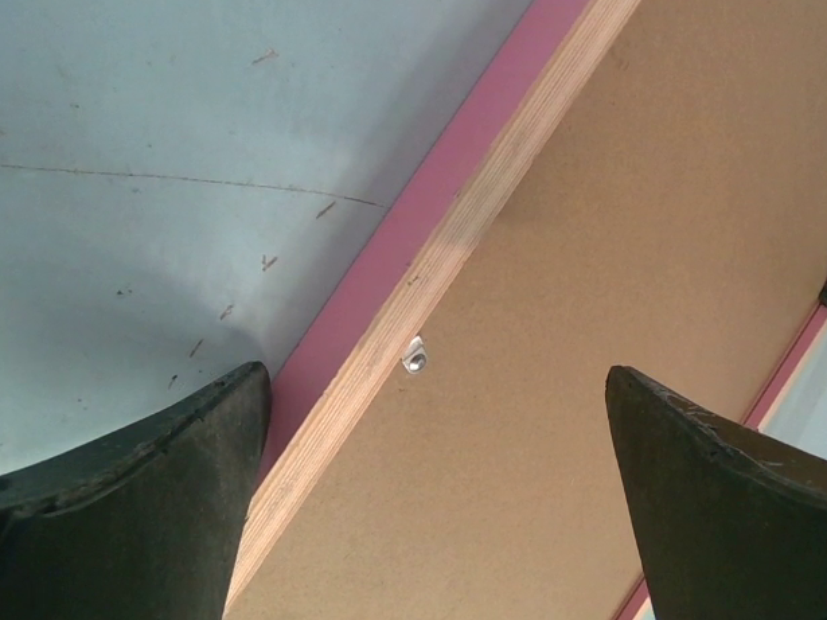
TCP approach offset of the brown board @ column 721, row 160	124 mm.
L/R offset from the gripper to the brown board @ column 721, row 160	118 mm right.
